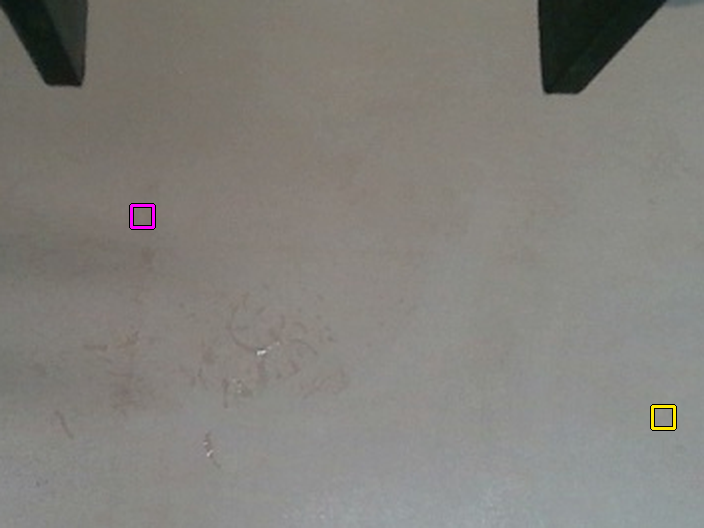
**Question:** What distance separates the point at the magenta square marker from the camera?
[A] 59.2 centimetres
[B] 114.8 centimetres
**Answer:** [A]

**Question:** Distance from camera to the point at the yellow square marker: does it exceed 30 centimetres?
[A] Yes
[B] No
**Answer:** [A]

